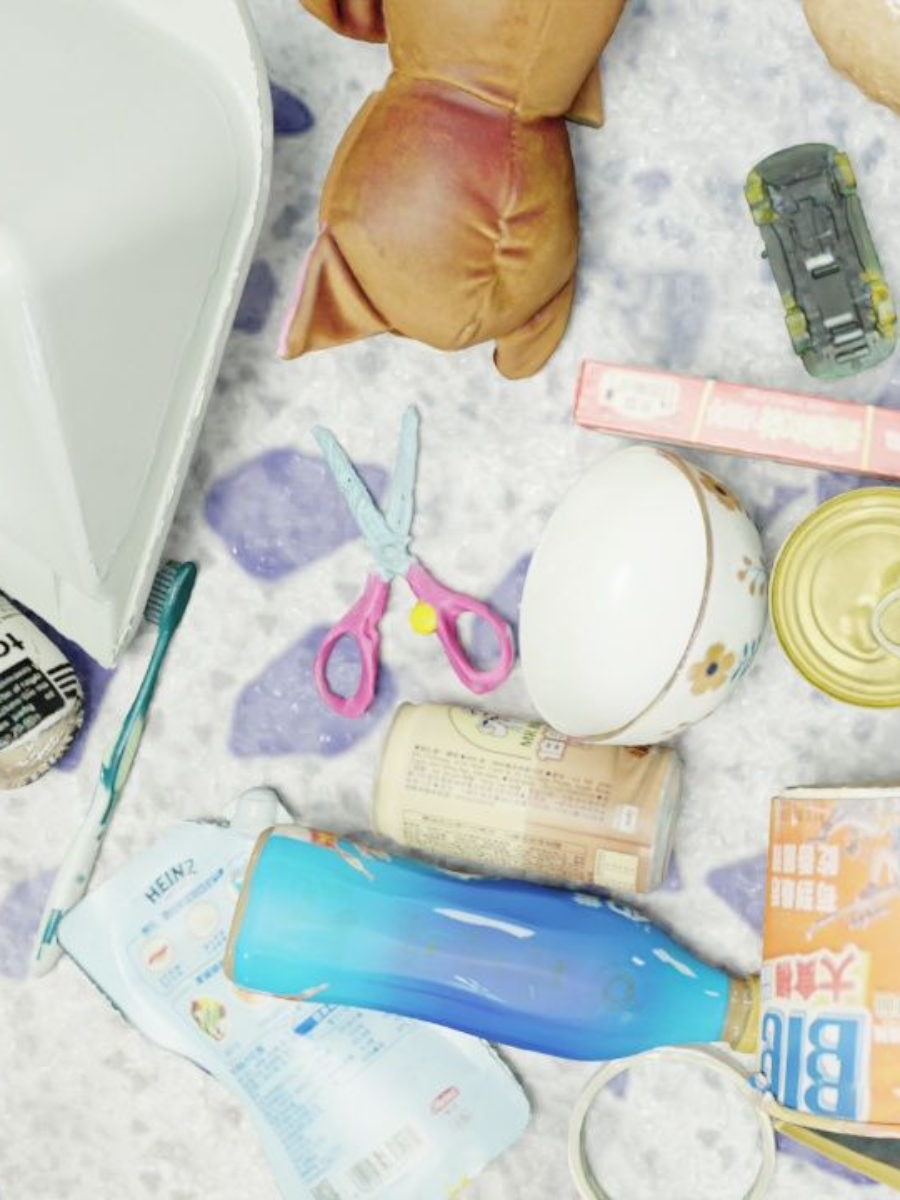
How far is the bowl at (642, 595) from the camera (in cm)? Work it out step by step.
Edge pixels: (638, 444), (638, 746)
Actual size across the line of sight ≈ 11.6 cm
Size in the image = 746 - 444 = 302 px
Focal length ≈ 1530 px
Depth = focal length * actual size / size in the image = 1530 * 11.6 / 302 = 58.8 cm
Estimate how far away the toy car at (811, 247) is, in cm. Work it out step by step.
Edge pixels: (787, 148), (859, 373)
Actual size across the line of sight ≈ 9.2 cm
Size in the image = sqrt((859 - 787)^2 + (373 - 148)^2) = 236 px
Depth = focal length * actual size / size in the image = 1530 * 9.2 / 236 = 59.6 cm
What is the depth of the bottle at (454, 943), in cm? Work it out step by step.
Edge pixels: (237, 899), (728, 1014)
Actual size across the line of sight ≈ 19.8 cm
Size in the image = sqrt((728 - 237)^2 + (1014 - 899)^2) = 504 px
Depth = focal length * actual size / size in the image = 1530 * 19.8 / 504 = 60.1 cm
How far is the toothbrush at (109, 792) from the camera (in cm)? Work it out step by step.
Edge pixels: (180, 563), (40, 975)
Actual size across the line of sight ≈ 18.4 cm
Size in the image = sqrt((180 - 40)^2 + (975 - 563)^2) = 435 px
Depth = focal length * actual size / size in the image = 1530 * 18.4 / 435 = 64.7 cm
